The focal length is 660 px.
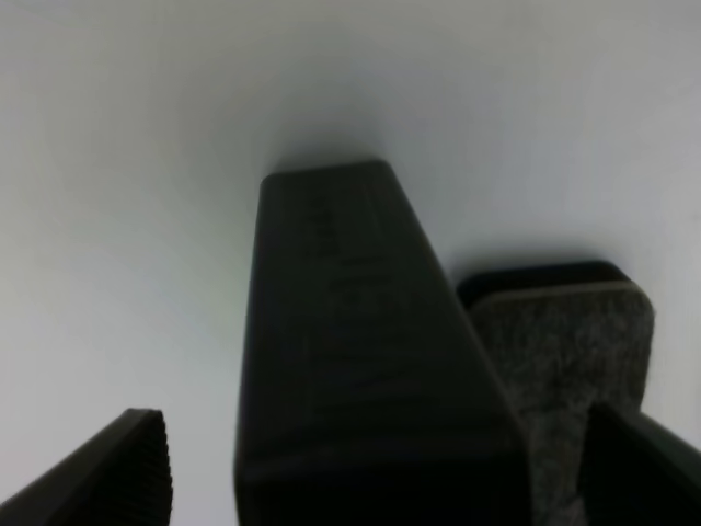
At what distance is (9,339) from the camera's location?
18.3 centimetres

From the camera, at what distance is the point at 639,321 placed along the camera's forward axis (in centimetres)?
17.5

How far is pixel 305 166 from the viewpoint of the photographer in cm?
17.1

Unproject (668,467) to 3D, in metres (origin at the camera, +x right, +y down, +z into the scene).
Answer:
(0.044, 0.028, 0.094)

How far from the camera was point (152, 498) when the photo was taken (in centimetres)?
11.4

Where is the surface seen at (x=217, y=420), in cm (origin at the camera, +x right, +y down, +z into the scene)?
(-4.2, 4.6, 19.9)

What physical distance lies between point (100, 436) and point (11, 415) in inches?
4.11

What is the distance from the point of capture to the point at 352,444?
0.07 m

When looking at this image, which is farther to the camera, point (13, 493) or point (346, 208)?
point (13, 493)

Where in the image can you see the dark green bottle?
(351, 330)

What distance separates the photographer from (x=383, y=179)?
0.510 ft

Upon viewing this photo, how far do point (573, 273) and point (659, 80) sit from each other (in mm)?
54

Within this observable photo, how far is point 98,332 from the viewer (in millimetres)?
185

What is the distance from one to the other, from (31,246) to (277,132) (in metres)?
0.07

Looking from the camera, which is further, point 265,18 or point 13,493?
point 13,493

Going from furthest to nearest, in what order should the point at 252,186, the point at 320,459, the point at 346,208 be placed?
1. the point at 252,186
2. the point at 346,208
3. the point at 320,459

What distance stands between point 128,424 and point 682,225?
0.509 feet

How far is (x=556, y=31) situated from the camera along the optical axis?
0.16 metres
